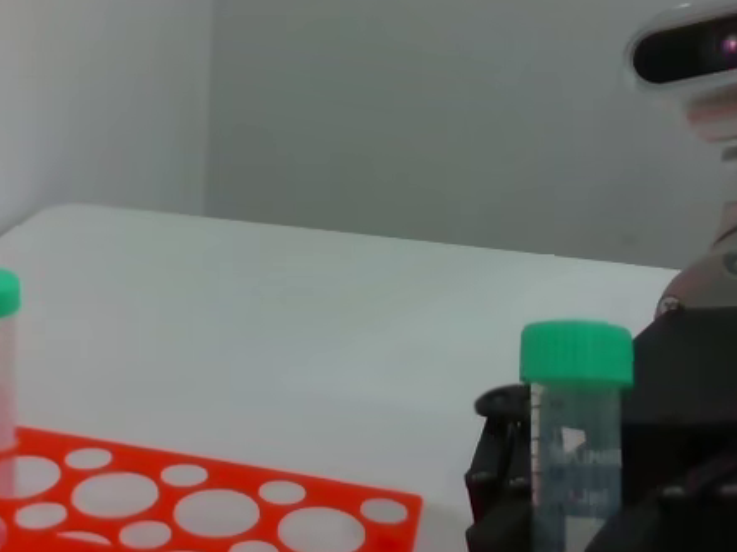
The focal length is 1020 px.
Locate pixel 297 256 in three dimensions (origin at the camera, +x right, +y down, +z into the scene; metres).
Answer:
(-0.053, -0.014, 0.760)

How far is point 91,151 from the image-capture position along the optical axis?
85.9 cm

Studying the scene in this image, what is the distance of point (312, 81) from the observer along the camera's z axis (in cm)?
105.8

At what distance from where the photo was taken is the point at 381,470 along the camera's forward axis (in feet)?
1.671

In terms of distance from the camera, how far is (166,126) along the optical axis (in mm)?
1001

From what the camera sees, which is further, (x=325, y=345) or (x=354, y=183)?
(x=354, y=183)

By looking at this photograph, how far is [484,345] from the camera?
0.650 metres

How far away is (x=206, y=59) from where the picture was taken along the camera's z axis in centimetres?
107.7

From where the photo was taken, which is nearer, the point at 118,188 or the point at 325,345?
the point at 325,345

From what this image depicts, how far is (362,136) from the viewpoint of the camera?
1069 mm

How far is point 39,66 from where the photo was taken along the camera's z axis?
0.754m

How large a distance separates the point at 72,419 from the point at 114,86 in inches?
17.06

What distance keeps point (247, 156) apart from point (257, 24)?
143mm

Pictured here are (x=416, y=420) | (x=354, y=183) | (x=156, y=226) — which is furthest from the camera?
(x=354, y=183)

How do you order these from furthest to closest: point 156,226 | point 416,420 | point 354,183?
point 354,183 → point 156,226 → point 416,420

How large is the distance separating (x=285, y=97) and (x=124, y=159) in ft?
0.705

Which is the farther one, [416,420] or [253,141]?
[253,141]

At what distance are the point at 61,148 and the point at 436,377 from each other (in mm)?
385

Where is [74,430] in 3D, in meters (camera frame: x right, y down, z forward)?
(-0.148, 0.078, 0.515)

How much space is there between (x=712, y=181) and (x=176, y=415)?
0.674m

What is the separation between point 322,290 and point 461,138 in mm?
400

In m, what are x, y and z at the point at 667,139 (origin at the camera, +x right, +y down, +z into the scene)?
(0.293, -0.135, 1.016)

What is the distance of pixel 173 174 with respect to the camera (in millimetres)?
1044
